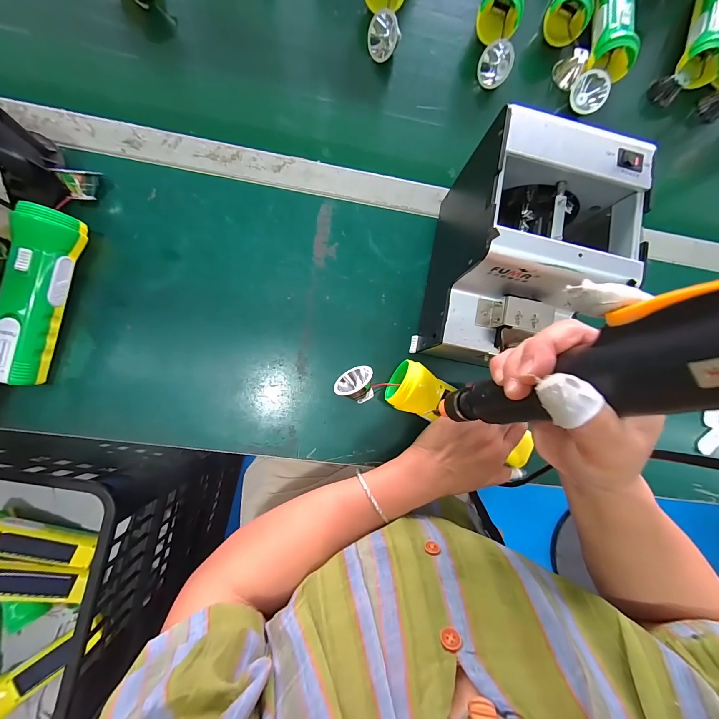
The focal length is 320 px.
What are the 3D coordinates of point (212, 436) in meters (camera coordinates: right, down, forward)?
(-0.155, 0.081, 0.333)

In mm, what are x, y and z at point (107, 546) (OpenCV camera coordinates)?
(-310, 229, 387)

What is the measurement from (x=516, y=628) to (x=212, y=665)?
7.21 inches

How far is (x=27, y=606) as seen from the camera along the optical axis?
1.468 ft

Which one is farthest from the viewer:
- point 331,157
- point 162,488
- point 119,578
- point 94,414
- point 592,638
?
point 162,488

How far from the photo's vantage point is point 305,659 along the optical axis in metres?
0.185

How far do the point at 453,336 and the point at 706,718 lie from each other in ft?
0.824

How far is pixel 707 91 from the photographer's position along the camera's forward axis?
435mm

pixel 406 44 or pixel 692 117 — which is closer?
pixel 406 44

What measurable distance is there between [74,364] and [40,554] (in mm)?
349

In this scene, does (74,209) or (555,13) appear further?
(555,13)

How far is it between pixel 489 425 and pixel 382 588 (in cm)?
16.5

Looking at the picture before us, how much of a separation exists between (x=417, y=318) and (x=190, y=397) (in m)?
0.263

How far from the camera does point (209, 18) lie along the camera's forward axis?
58.3cm

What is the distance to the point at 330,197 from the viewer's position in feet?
1.190

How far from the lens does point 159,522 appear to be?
1.722 feet

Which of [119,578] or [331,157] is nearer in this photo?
[331,157]

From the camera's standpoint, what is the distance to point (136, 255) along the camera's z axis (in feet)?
1.085

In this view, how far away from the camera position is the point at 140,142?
34.6 cm

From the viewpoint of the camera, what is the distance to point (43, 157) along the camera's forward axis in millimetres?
318

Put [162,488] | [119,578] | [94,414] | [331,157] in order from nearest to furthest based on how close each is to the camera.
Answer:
[94,414], [331,157], [119,578], [162,488]

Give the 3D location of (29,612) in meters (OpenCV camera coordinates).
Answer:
(-0.471, 0.360, 0.449)

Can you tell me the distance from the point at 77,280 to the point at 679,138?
1284 millimetres
